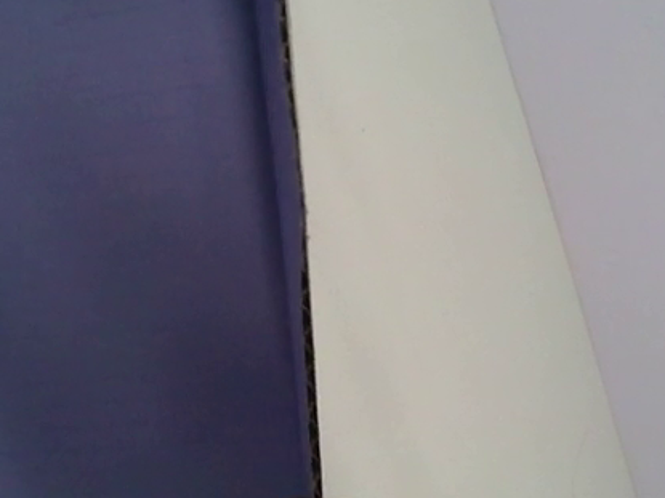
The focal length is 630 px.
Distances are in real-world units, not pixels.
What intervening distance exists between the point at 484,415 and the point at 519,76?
0.279 metres

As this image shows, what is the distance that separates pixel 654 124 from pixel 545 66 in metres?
0.091

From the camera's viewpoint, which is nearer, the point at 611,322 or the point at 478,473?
the point at 478,473

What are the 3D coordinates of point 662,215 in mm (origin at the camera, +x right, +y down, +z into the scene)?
(256, -25, 496)

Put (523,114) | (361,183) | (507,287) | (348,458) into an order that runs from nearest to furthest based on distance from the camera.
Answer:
(348,458) → (361,183) → (507,287) → (523,114)

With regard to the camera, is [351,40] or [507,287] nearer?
[351,40]

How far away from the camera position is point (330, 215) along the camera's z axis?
0.296 metres

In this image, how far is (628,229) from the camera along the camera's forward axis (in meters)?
0.514

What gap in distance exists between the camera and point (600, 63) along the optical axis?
0.479 m

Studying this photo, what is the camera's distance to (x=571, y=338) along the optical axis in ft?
1.733

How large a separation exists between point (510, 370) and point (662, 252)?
182 mm

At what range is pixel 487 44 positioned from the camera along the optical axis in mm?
487

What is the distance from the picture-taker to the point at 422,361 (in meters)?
0.338

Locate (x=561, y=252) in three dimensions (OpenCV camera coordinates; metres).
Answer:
(0.196, 0.004, 0.545)

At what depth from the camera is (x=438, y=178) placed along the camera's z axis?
0.387m

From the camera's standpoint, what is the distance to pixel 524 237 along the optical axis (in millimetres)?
482

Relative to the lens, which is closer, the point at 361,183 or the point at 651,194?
the point at 361,183

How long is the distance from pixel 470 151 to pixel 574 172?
0.451 feet

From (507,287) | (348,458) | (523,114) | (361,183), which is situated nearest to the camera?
(348,458)

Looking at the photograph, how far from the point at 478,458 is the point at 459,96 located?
0.771ft

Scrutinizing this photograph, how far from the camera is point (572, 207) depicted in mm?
533

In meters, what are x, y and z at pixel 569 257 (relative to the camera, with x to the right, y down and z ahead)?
(0.205, 0.008, 0.550)

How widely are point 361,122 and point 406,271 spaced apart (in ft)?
0.269
